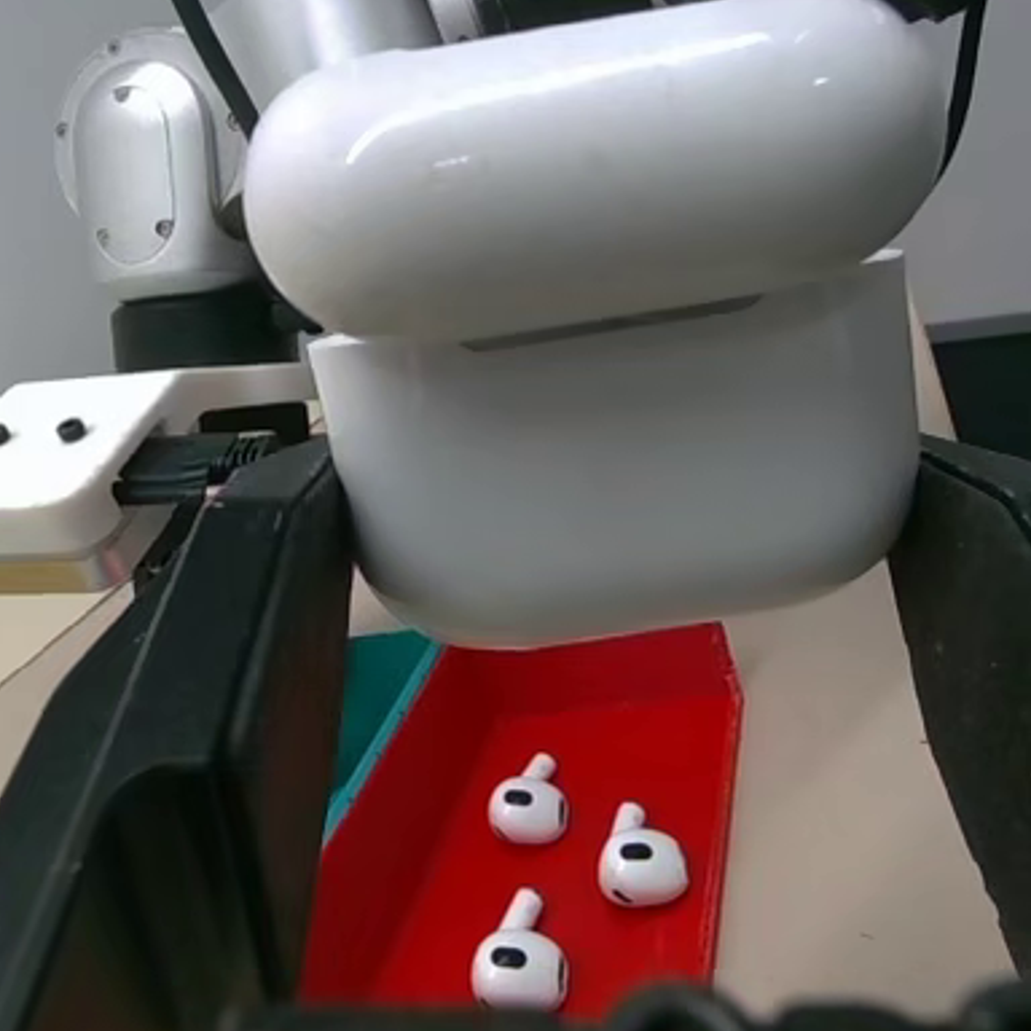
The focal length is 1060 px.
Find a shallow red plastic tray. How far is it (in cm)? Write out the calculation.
Pixel: (436, 892)
Opposite edges: (354, 806), (729, 825)
Apparent size = sqrt((729 - 354)^2 + (825 - 806)^2) = 375 px
Physical size ≈ 8.3 cm
Depth = focal length * physical size / apparent size = 1060 * 8.3 / 375 = 23.5 cm
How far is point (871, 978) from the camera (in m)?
0.184
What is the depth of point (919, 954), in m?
0.185
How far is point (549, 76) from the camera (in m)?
0.070
